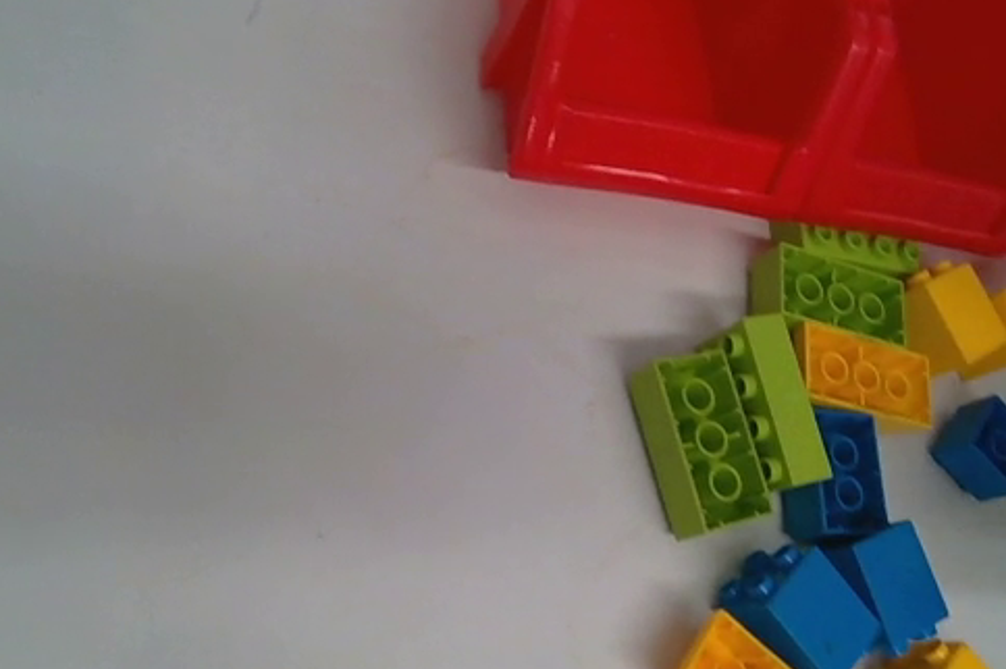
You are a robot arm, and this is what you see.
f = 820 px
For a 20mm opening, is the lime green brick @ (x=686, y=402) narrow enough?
No
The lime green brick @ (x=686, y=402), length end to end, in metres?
0.062m
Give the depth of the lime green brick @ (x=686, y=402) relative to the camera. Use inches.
11.4in
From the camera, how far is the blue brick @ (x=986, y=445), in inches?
13.3in
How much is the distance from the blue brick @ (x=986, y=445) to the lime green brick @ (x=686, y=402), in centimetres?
14.7cm
